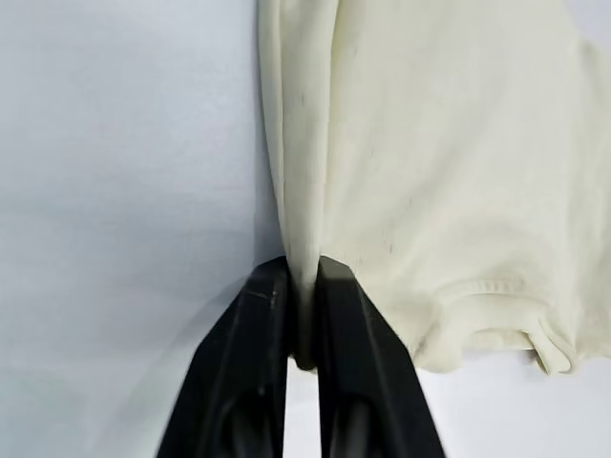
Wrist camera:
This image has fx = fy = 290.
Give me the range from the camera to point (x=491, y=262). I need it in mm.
144 mm.
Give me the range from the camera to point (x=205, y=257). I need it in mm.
84 mm.
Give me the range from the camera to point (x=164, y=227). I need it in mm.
78 mm.
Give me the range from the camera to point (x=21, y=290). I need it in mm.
67 mm.
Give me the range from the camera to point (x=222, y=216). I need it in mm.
84 mm.
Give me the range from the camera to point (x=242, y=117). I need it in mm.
82 mm.
